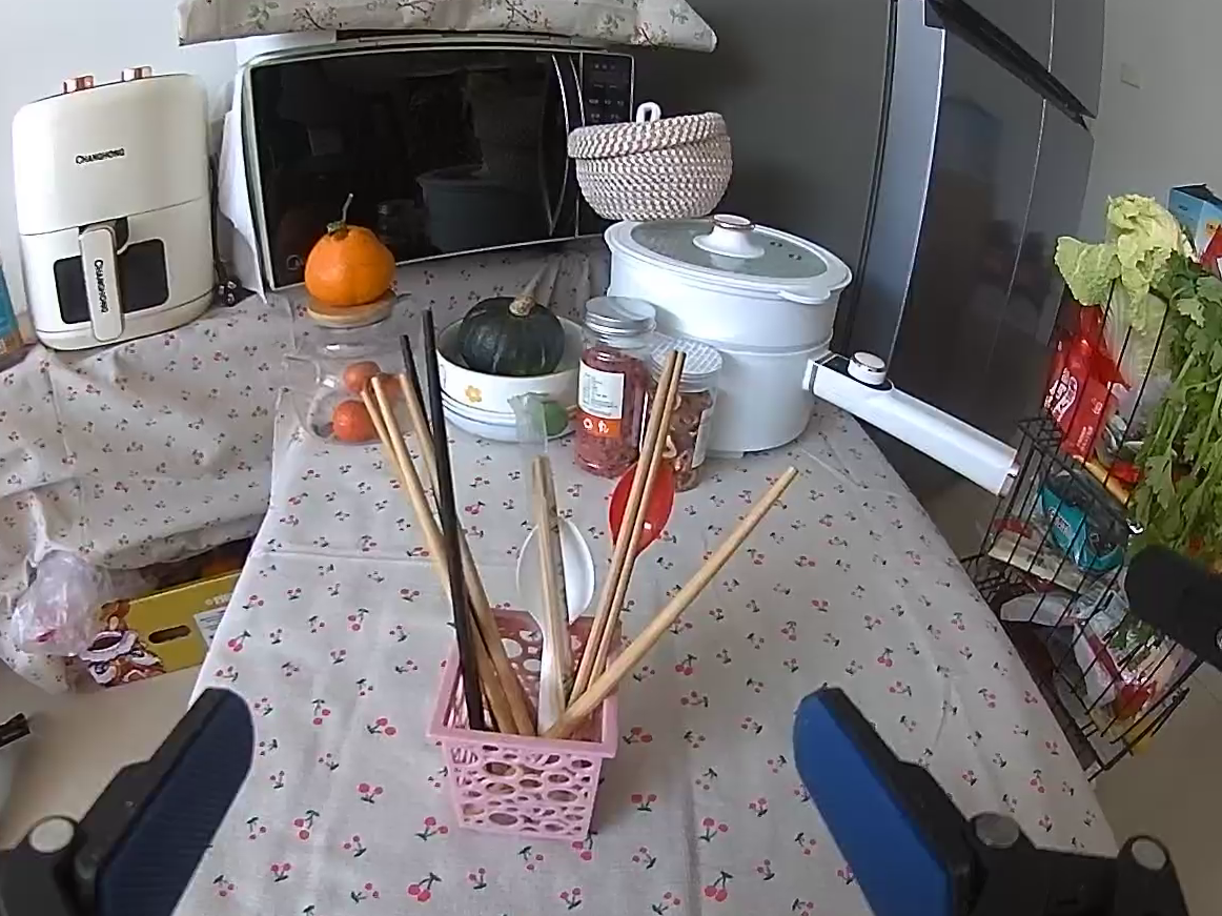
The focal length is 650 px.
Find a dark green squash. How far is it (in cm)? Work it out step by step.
Pixel: (510, 337)
Endpoints: (457, 335), (564, 335)
Apparent span = 564 - 457 = 107 px
Actual span ≈ 9.8 cm
Distance = focal length × actual span / apparent span = 650 × 9.8 / 107 = 59.5 cm
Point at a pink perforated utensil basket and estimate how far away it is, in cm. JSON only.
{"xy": [505, 782], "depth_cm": 27.6}
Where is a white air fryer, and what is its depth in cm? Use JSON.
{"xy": [107, 161], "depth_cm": 47.7}
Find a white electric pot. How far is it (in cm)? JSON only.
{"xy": [750, 289], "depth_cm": 46.7}
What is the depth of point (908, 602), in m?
0.437
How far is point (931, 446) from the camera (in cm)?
45.9
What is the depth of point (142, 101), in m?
0.468
